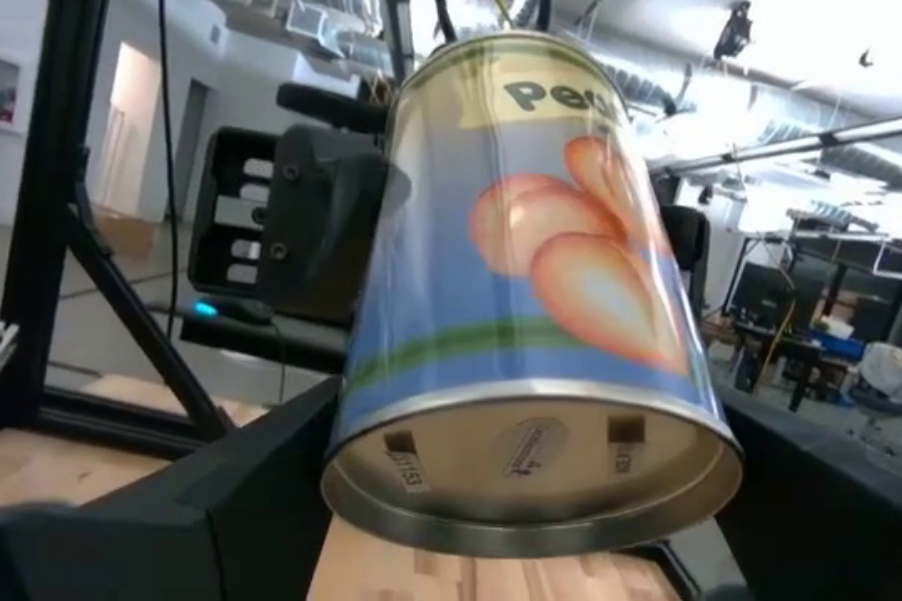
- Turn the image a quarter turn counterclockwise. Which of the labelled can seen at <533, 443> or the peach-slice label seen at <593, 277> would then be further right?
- The labelled can
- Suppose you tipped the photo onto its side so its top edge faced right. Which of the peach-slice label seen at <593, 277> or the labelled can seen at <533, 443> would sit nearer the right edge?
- The peach-slice label
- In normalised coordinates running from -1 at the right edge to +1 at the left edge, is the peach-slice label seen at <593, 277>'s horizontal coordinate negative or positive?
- Negative
